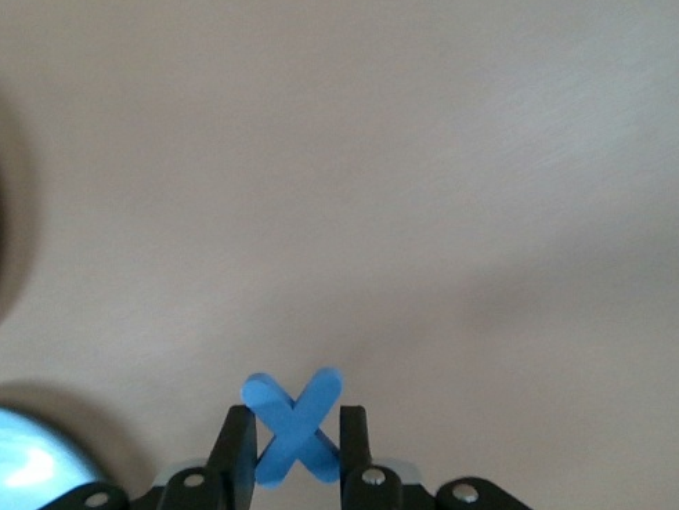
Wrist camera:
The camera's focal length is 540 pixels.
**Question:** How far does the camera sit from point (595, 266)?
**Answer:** 0.248 m

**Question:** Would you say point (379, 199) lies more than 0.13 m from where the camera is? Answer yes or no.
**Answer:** yes

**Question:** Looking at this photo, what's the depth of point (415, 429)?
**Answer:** 0.267 m

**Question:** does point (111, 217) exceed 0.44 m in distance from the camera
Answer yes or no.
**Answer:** no

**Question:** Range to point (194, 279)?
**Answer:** 0.286 m

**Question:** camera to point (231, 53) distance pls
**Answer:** 0.276 m

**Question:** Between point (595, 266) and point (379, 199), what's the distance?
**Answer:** 0.105 m

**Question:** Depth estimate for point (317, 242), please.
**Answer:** 0.272 m

